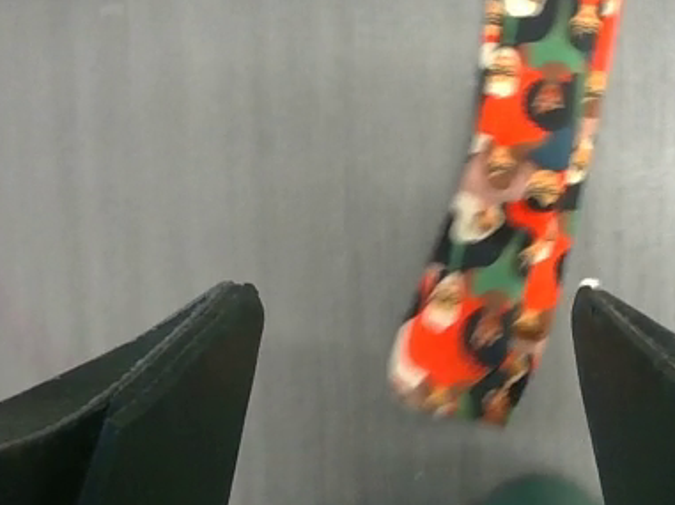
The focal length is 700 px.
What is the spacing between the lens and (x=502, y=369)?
0.699ft

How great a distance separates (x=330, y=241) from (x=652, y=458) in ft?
0.58

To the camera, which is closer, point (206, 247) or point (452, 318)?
point (452, 318)

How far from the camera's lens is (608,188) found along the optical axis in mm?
232

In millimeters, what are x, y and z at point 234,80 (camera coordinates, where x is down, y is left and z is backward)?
(-64, 38, -263)

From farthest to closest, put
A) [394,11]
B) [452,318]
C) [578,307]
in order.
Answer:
[394,11]
[452,318]
[578,307]

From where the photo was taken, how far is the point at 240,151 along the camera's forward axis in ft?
0.87

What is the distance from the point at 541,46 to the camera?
0.741 ft

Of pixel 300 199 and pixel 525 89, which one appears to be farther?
pixel 300 199

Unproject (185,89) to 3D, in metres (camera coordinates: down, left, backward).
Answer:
(-0.062, 0.057, -0.269)

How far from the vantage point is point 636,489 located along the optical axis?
10.3cm

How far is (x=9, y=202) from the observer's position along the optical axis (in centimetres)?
29.5

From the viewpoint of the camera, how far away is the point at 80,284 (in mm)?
291

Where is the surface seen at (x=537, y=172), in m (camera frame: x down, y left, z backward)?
(-0.026, -0.066, -0.224)

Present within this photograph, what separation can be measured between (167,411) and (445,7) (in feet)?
0.61

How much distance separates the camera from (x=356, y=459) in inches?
10.61

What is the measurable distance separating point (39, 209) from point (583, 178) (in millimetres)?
211

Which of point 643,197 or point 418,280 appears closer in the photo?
point 643,197

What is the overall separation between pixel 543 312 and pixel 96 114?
18.5cm

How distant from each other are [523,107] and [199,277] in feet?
0.45

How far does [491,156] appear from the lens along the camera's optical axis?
0.751 ft

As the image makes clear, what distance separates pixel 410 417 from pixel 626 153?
0.407 ft

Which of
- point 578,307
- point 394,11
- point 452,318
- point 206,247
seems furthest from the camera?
point 206,247
